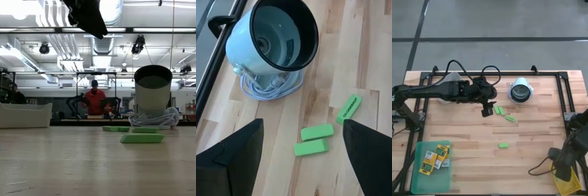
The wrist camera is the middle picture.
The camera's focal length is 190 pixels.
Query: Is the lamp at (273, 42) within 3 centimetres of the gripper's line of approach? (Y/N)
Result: N
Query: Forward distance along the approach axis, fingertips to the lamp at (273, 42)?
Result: 26.8 centimetres
